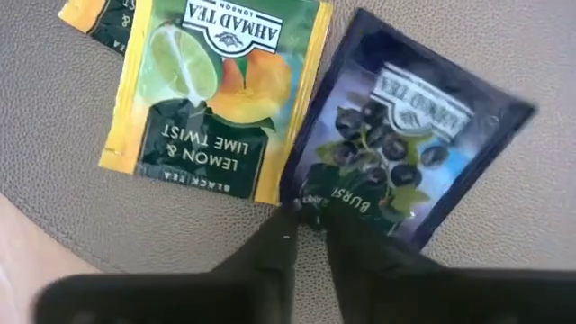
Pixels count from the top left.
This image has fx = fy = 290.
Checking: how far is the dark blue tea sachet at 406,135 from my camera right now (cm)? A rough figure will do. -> 10
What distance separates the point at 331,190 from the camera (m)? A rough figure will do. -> 0.10
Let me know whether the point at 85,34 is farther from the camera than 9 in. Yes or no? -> no
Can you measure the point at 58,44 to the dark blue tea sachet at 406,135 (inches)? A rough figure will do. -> 5
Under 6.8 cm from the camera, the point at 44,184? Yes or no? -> no
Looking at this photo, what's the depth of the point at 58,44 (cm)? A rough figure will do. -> 11
